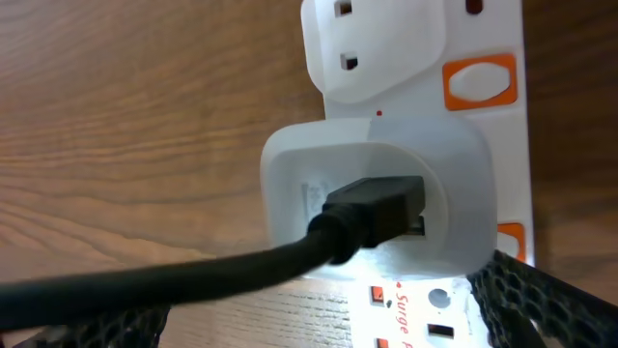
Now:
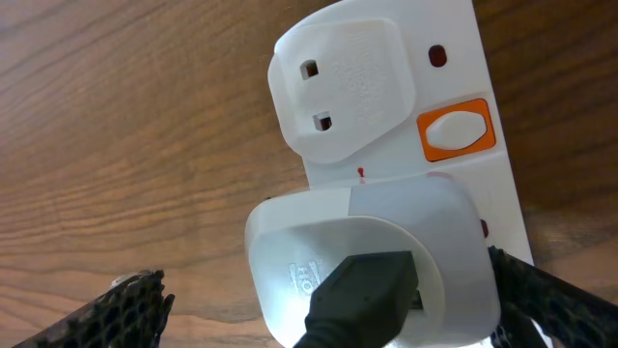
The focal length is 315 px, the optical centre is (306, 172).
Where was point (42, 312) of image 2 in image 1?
[52, 234]
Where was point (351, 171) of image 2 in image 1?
[370, 112]
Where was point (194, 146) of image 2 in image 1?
[215, 84]
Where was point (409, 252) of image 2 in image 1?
[420, 177]
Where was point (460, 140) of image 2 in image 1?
[482, 92]
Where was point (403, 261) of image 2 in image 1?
[415, 180]
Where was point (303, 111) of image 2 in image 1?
[332, 48]
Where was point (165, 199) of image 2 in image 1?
[181, 134]
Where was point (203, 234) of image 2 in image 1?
[214, 172]
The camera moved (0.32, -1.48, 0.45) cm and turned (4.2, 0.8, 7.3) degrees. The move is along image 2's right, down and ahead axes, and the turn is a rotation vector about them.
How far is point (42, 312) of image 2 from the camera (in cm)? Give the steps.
Same point in image 1: (52, 234)
Lens distortion: small
Corrected for the turn = (52, 234) rotated by (-4.2, -0.8, -7.3) degrees = (51, 293)
Shift in y = 293 − 312 = -19 px
Pixels from centre = 293 − 172 = 121 px
Depth = (focal length × move down − pixels from centre × move ahead) ÷ shift = (315 × (-1.48) − 121 × 0.45) ÷ (-19) = (-466.2 − 54.45) ÷ (-19) = -520.65 ÷ (-19) = 27.4 cm
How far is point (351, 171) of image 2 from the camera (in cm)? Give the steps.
Same point in image 1: (370, 112)
Lens distortion: small
Corrected for the turn = (370, 112) rotated by (-4.2, -0.8, -7.3) degrees = (358, 128)
Shift in y = 128 − 171 = -43 px
Pixels from centre = 128 − 172 = -44 px
Depth = (focal length × move down − pixels from centre × move ahead) ÷ shift = (315 × (-1.48) − (-44) × 0.45) ÷ (-43) = (-466.2 − (-19.8)) ÷ (-43) = -446.4 ÷ (-43) = 10.4 cm
